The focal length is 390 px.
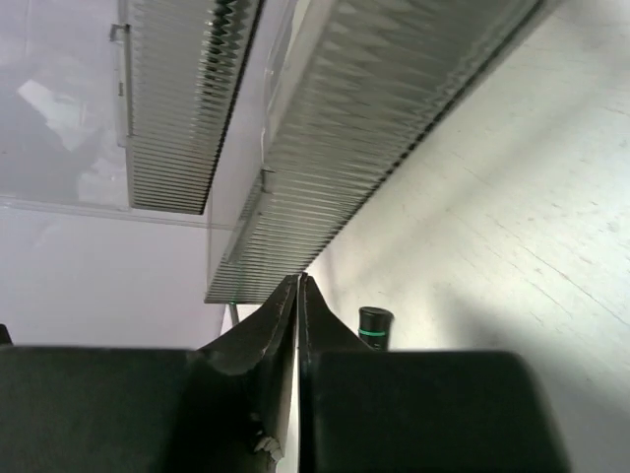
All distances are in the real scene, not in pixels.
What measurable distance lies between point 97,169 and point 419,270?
1.763 feet

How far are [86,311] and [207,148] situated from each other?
0.599 meters

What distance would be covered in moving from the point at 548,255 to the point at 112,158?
0.588 m

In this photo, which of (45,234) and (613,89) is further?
(45,234)

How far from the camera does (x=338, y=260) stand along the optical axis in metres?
0.316

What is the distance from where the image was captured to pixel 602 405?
0.397 feet

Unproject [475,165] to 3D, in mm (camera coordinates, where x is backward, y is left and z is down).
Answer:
(-183, -77, -37)

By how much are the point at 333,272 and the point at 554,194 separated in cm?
19.8

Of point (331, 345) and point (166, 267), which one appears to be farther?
point (166, 267)

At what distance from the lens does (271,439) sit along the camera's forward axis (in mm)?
65

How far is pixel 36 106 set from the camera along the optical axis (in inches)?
20.18

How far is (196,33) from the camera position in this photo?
0.154 m

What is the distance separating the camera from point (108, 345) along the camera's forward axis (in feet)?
2.395

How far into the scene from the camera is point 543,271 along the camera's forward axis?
0.475 ft

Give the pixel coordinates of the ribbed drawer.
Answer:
(394,108)

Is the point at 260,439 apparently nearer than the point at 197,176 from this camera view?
Yes

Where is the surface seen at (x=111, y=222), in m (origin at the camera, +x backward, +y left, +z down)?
(-0.618, 0.328, -0.033)

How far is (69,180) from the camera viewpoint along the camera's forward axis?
56.6 centimetres
